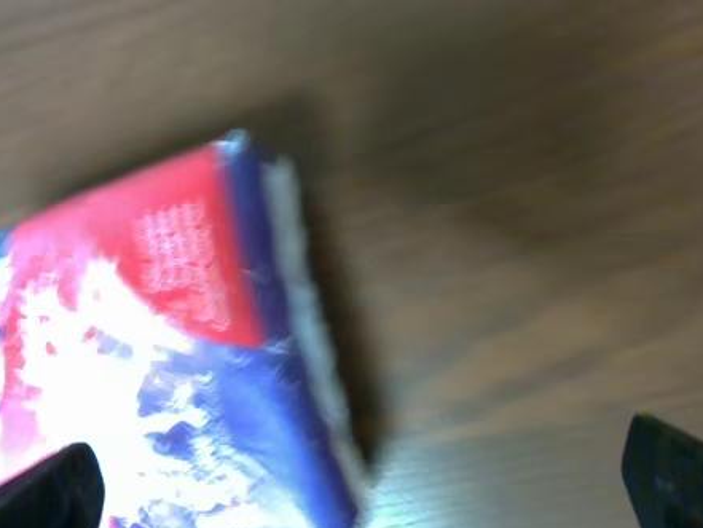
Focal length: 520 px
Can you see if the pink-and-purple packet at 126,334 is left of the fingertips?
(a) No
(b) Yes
(b)

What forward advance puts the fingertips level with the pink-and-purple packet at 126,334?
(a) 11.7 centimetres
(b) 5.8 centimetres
(b)

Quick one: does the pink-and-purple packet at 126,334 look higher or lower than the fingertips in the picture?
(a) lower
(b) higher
(b)

